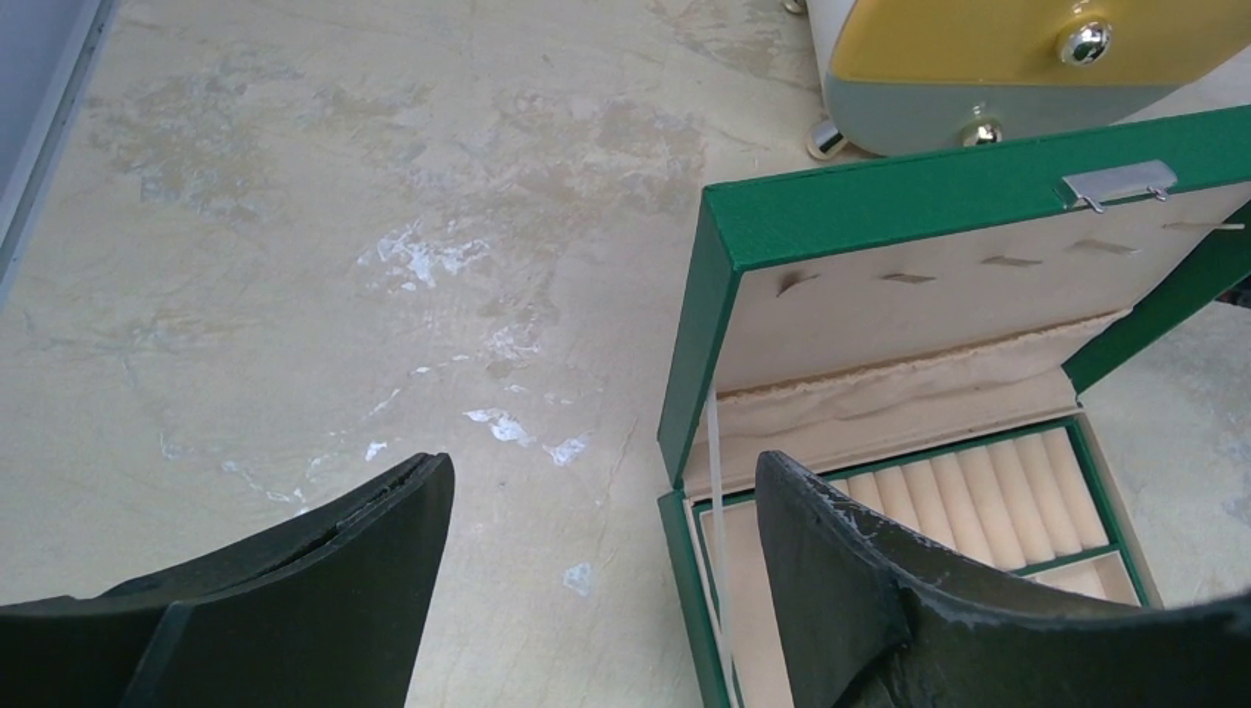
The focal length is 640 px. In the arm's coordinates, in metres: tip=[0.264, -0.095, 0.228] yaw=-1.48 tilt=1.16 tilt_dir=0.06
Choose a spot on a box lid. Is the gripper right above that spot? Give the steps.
Box lid: pixel (831, 286)
Spot straight below the gripper: (583, 528)
Offset right in the picture: about 0.077 m
Offset up in the picture: about 0.067 m
Picture right, in the arm's axes = (cos(yaw), sin(yaw)) = (cos(-1.48), sin(-1.48)) = (0.091, -0.996)
Picture up, in the arm's axes = (-sin(yaw), cos(yaw)) = (0.996, 0.091)
Move = offset right * picture right + offset up * picture up = 0.077 * (0.091, -0.996) + 0.067 * (0.996, 0.091) = (0.074, -0.071) m
Goal = tip + move = (0.264, -0.095) + (0.074, -0.071) = (0.338, -0.166) m
Length of the move = sqrt(0.074^2 + (-0.071)^2) = 0.103 m
Lined up (within 0.02 m)? 0.103 >= 0.02, so no
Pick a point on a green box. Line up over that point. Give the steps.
Green box: pixel (922, 295)
Spot straight below the gripper: (583, 528)
Offset right in the picture: about 0.119 m
Offset up in the picture: about 0.073 m
Picture right, in the arm's axes = (cos(yaw), sin(yaw)) = (cos(-1.48), sin(-1.48)) = (0.091, -0.996)
Picture up, in the arm's axes = (-sin(yaw), cos(yaw)) = (0.996, 0.091)
Move = offset right * picture right + offset up * picture up = 0.119 * (0.091, -0.996) + 0.073 * (0.996, 0.091) = (0.084, -0.112) m
Goal = tip + move = (0.264, -0.095) + (0.084, -0.112) = (0.348, -0.207) m
Length of the move = sqrt(0.084^2 + (-0.112)^2) = 0.140 m
Lined up to begin with (within 0.02 m)? 0.140 >= 0.02, so no
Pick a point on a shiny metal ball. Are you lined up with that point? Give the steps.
Shiny metal ball: pixel (1083, 44)
Spot straight below the gripper: (583, 528)
Offset right in the picture: about 0.230 m
Offset up in the picture: about 0.216 m
Picture right, in the arm's axes = (cos(yaw), sin(yaw)) = (cos(-1.48), sin(-1.48)) = (0.091, -0.996)
Picture up, in the arm's axes = (-sin(yaw), cos(yaw)) = (0.996, 0.091)
Move = offset right * picture right + offset up * picture up = 0.230 * (0.091, -0.996) + 0.216 * (0.996, 0.091) = (0.236, -0.209) m
Goal = tip + move = (0.264, -0.095) + (0.236, -0.209) = (0.500, -0.304) m
Length of the move = sqrt(0.236^2 + (-0.209)^2) = 0.315 m
Lined up (within 0.02 m)? 0.315 >= 0.02, so no
